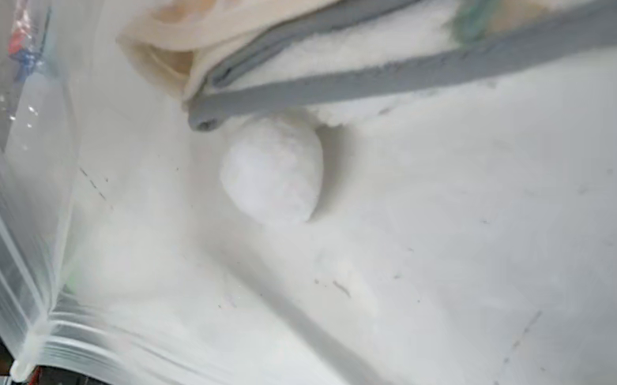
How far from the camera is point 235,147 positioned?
21.3 centimetres

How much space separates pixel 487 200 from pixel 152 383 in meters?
0.191

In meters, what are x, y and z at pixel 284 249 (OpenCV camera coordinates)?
(-0.012, 0.024, 0.232)

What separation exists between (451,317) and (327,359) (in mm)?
51

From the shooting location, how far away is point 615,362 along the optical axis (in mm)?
153

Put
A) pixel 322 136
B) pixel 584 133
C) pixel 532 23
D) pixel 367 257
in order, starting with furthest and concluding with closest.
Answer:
pixel 322 136 > pixel 367 257 > pixel 584 133 > pixel 532 23

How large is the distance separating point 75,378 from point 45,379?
0.040m

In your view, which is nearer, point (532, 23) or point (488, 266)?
point (532, 23)

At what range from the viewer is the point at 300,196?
0.205 meters

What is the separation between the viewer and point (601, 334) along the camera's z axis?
0.514 ft

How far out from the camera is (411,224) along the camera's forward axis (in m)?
0.198

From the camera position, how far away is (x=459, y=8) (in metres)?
0.160

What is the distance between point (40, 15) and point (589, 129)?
460mm

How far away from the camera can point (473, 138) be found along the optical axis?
0.193 meters

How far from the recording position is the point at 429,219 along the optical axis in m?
0.195

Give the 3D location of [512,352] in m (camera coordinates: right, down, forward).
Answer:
(0.059, 0.045, 0.168)

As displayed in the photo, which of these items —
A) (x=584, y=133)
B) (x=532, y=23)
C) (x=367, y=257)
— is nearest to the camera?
(x=532, y=23)

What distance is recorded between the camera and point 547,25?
0.482 feet

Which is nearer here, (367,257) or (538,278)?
(538,278)

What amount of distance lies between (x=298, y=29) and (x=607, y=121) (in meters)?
0.095

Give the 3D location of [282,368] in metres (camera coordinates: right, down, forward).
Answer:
(-0.012, 0.069, 0.218)

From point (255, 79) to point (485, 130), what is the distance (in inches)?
3.16
